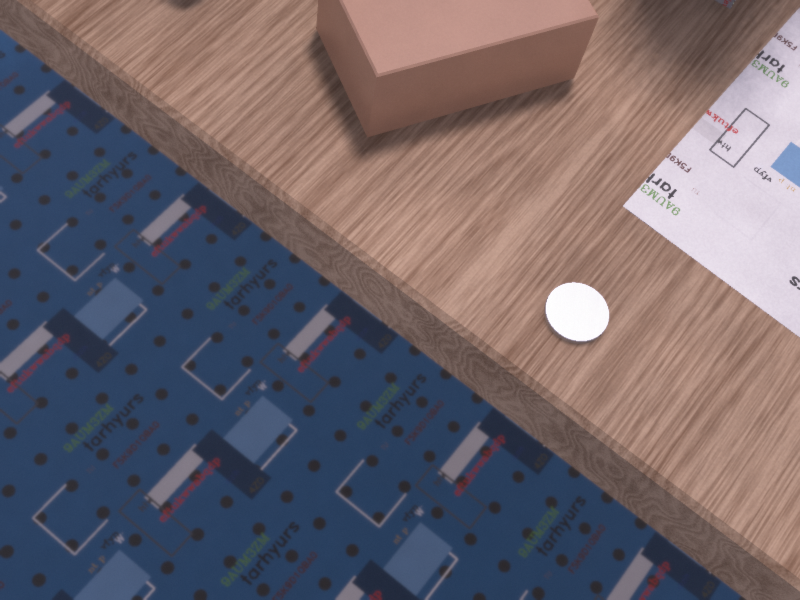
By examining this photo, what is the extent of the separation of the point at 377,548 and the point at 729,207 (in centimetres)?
79.3

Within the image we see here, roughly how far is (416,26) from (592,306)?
0.310 ft

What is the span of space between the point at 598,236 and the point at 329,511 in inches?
31.49

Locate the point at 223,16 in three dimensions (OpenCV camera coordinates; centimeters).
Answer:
(-5.6, -8.9, 35.7)

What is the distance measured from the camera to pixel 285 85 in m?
0.348

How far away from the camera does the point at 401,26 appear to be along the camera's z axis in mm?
324

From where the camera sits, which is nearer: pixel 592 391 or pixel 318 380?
pixel 592 391

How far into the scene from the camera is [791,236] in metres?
0.344

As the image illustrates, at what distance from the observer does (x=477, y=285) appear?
12.79 inches

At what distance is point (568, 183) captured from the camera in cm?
34.4

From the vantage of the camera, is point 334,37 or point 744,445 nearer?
point 744,445

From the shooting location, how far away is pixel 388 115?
0.336 meters

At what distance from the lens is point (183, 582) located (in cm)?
104.9

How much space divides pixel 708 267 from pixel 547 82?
0.077 metres

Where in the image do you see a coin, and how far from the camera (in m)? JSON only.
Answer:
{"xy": [576, 313], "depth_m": 0.322}

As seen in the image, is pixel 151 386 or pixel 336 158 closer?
pixel 336 158

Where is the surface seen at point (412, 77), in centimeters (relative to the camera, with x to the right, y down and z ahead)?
(0.4, -6.3, 32.3)

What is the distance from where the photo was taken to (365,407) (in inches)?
45.09
